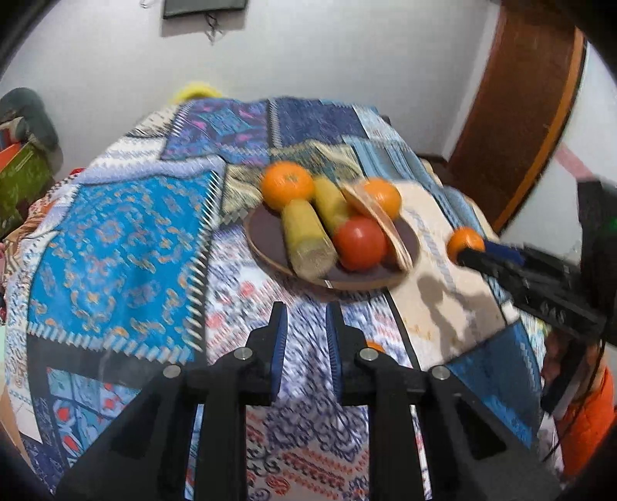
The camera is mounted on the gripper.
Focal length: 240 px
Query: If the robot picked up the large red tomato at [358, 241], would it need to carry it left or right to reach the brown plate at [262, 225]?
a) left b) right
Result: a) left
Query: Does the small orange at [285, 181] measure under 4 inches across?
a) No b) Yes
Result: b) Yes
